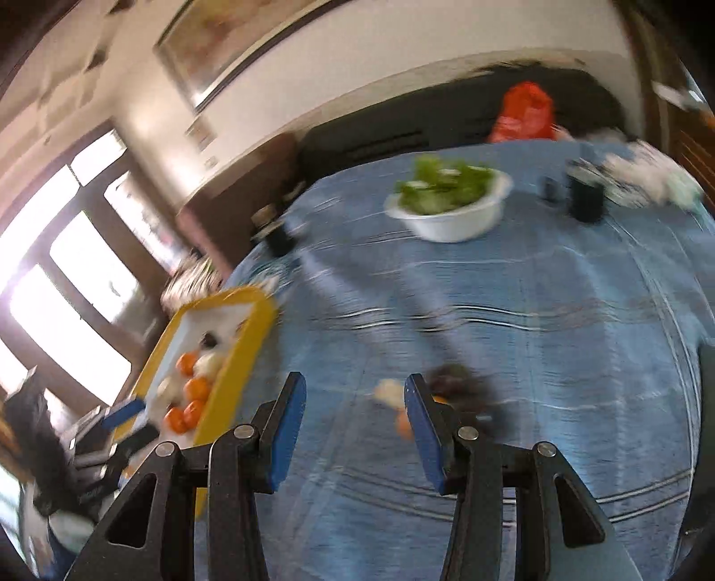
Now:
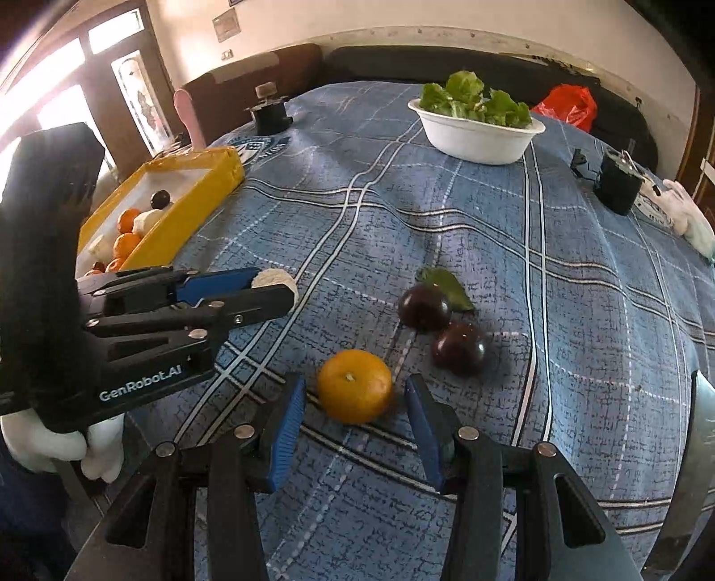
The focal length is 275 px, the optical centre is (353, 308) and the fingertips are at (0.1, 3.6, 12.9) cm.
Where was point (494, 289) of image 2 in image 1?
[495, 368]
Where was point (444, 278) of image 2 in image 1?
[455, 370]
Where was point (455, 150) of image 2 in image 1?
[442, 238]
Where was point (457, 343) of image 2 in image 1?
[471, 421]
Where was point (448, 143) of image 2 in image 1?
[435, 235]
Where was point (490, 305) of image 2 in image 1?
[494, 382]
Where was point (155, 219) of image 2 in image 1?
[217, 364]
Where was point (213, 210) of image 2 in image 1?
[260, 348]
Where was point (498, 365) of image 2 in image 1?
[504, 427]
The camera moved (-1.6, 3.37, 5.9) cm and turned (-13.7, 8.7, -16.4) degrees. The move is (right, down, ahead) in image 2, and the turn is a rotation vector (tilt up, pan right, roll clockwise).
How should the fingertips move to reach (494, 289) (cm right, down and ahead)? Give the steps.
Match in image 1: (495, 368)
Lens distortion: large, but it has little effect on this depth
With the camera's turn undone = (495, 368) rotated by (13.7, -8.7, 16.4) degrees = (431, 329)
Disparity in x = 431 - 494 = -63 px
Pixels from centre = 431 - 353 = 78 px
Depth = (focal length * move right - pixels from centre * move ahead) / disparity = (275 * (-1.6) - 78 * 5.9) / (-63) = (-440 - 460.2) / (-63) = -900.2 / (-63) = 14.3 cm
Right of the camera ≈ 8.1 cm
Down from the camera ≈ -1.1 cm
Offset = (right, down, depth) - fingertips = (8.1, -1.1, 14.3) - (0.1, 3.6, 12.9) = (8.0, -4.7, 1.4) cm
Would closing now pinch that exact spot? no
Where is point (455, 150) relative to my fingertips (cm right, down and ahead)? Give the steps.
Match in image 1: (442, 238)
Lens distortion: too large to triangulate
Depth by eye ≈ 23.0 cm
Right of the camera ≈ 10.3 cm
Down from the camera ≈ -15.9 cm
Offset = (right, down, depth) - fingertips = (10.3, -15.9, 23.0) - (0.1, 3.6, 12.9) = (10.2, -19.5, 10.1) cm
Would closing now pinch that exact spot? no
